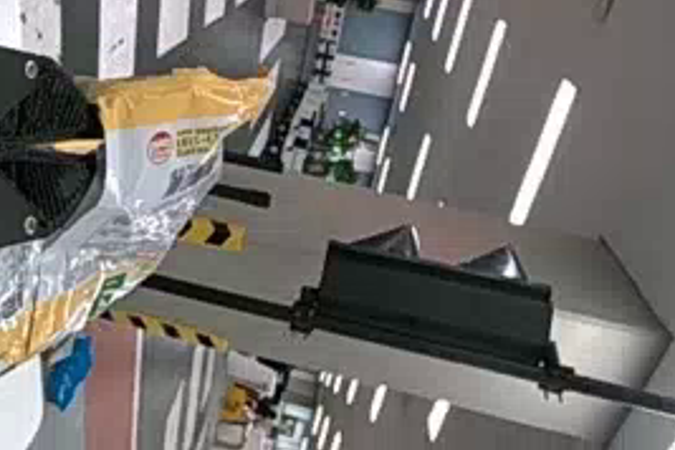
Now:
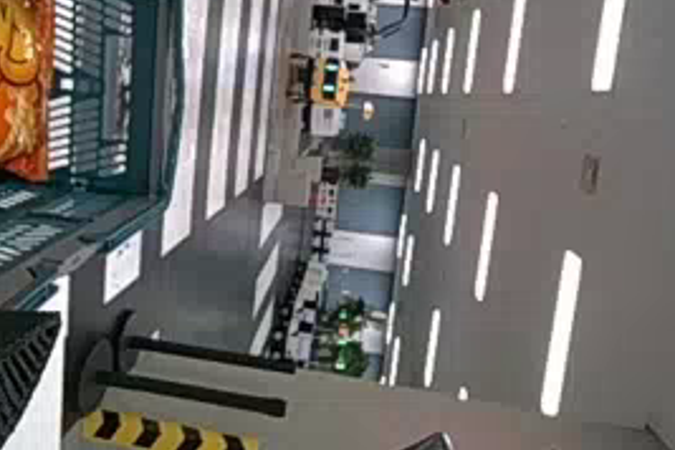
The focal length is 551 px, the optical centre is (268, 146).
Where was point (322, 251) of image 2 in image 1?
[323, 74]
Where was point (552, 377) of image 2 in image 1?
[525, 193]
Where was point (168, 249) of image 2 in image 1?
[164, 49]
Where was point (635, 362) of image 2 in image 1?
[605, 184]
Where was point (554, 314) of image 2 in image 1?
[539, 140]
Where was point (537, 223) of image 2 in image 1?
[540, 52]
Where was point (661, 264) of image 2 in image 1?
[654, 93]
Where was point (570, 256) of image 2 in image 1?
[565, 86]
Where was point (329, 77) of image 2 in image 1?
out of view
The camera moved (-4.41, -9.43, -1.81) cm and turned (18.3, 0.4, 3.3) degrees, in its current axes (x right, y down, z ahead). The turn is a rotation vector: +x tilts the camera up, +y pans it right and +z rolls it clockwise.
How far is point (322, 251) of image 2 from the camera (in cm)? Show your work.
Same point in image 1: (323, 74)
Lens distortion: small
Without the rotation = (323, 74) rotated by (-18.3, -0.4, -3.3) degrees = (320, 249)
Parallax in x = 320 - 322 = -2 px, too small to triangulate
Estimated depth: about 1368.5 cm
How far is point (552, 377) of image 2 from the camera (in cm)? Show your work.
Same point in image 1: (525, 193)
Lens distortion: small
Without the rotation = (525, 193) rotated by (-18.3, -0.4, -3.3) degrees = (548, 365)
Parallax in y = 365 - 377 = -12 px
Pixels from centre = 365 - 146 = 219 px
Depth = (focal length * move down - pixels from centre * move ahead) / parallax = (551 * (-9.43) - 219 * (-1.81)) / (-12) = (-5195.93 - (-396.39)) / (-12) = -4799.54 / (-12) = 400.0 cm
